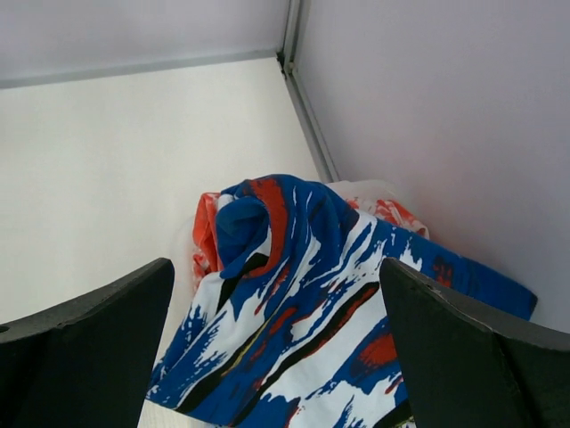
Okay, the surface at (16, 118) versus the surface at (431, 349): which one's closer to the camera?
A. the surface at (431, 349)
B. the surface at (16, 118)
A.
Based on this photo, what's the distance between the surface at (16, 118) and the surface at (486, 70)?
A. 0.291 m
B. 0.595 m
B.
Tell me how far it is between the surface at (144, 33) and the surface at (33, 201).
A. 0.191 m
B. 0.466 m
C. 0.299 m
C.
